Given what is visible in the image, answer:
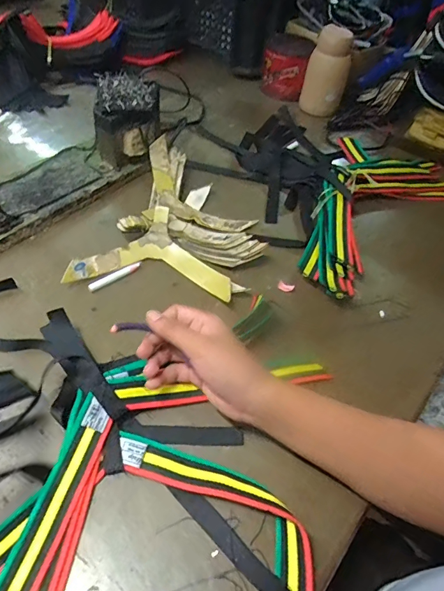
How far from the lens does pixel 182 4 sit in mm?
865

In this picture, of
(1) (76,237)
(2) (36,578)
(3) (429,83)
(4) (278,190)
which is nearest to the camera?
(2) (36,578)

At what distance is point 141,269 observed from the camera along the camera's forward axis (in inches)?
19.70

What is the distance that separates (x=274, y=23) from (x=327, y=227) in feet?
1.633

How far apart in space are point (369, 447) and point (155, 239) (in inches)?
13.17

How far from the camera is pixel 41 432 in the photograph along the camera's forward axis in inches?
14.38

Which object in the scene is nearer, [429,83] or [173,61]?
[429,83]

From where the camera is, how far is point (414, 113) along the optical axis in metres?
0.783

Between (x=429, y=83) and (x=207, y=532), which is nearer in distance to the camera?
(x=207, y=532)

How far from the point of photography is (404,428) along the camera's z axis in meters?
0.331

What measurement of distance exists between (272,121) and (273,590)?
2.324 feet

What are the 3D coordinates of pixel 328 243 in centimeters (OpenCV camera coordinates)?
(13.6, -6.6, 52.8)

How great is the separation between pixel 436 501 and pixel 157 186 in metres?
0.477

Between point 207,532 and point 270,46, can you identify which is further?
point 270,46

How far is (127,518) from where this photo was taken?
33.0cm

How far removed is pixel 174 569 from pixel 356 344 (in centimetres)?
28.2

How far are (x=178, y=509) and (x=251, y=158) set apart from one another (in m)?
0.513

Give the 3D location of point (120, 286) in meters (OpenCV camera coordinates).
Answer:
(-0.119, -0.011, 0.485)

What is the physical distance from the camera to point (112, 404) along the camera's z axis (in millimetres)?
367

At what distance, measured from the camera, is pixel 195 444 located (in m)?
0.372

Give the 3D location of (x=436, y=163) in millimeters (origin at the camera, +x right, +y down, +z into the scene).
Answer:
(364, -224, 703)

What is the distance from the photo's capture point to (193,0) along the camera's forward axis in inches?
33.28

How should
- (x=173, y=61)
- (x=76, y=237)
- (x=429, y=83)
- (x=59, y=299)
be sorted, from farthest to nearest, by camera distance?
(x=173, y=61) > (x=429, y=83) > (x=76, y=237) > (x=59, y=299)
